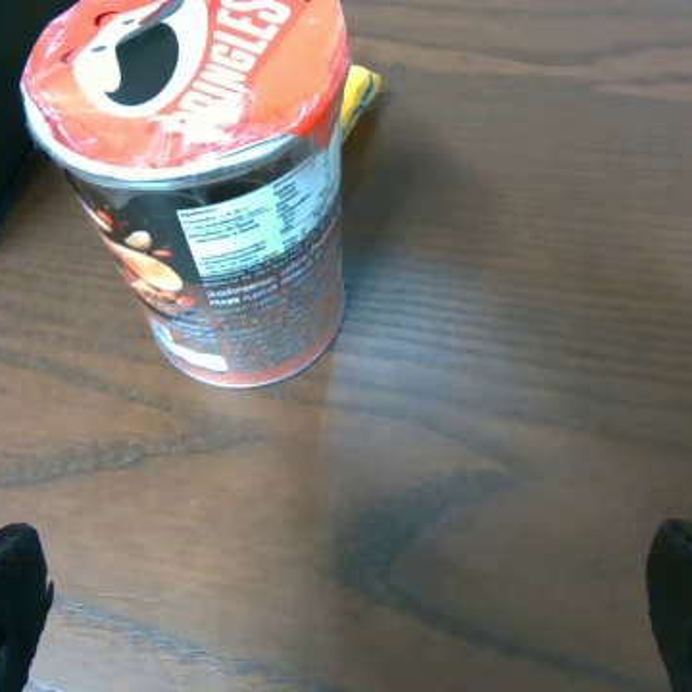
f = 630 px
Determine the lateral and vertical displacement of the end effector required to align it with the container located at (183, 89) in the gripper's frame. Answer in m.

Left 0.031 m; up 0.066 m.

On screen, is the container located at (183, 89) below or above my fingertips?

Above.

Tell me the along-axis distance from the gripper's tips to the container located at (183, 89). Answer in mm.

About 59 mm.

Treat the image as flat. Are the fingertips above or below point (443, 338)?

Below.

